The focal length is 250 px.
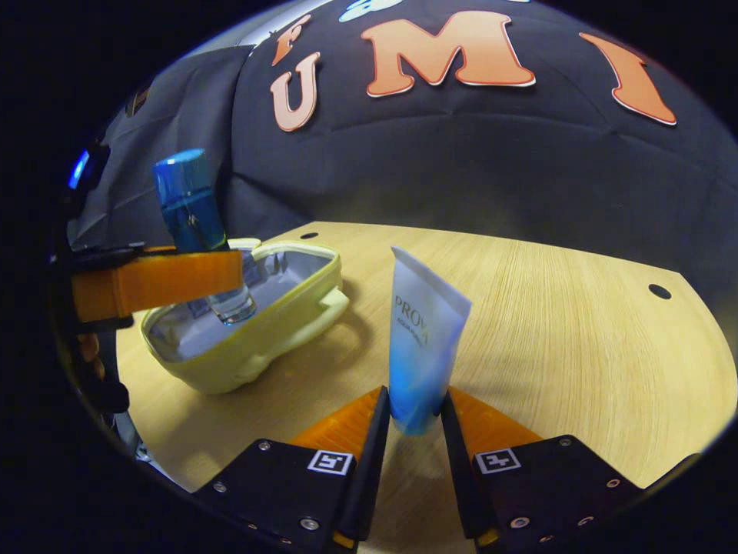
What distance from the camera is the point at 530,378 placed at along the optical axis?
17.3 cm

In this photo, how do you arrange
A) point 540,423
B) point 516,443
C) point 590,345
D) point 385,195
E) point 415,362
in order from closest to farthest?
point 516,443 → point 415,362 → point 540,423 → point 590,345 → point 385,195

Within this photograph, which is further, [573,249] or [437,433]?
[573,249]

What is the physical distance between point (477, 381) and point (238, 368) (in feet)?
0.737

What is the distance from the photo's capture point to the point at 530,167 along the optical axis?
1.113 feet

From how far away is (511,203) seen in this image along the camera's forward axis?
41.3cm

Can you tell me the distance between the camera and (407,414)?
0.113m

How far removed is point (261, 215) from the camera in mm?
891

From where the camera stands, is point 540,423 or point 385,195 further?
point 385,195

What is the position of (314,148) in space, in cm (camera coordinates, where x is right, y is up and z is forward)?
(-17.4, 41.1, 60.8)

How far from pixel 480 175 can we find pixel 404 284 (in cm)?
44.0

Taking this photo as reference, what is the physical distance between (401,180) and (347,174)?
0.165m

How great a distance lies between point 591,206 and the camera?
0.301m

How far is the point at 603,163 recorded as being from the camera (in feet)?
0.765

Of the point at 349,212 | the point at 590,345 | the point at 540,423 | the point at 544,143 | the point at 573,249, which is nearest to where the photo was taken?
the point at 540,423

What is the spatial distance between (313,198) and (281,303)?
23.46 inches

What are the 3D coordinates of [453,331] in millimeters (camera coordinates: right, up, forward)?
(34, -25, 93)

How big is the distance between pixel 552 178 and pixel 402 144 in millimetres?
321

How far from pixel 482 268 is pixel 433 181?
0.254 meters

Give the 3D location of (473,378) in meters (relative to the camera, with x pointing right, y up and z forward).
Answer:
(0.091, -0.106, 0.192)

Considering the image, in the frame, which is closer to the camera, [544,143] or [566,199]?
[544,143]

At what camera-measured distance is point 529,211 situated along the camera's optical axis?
39.9cm

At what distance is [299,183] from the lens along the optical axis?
0.724m
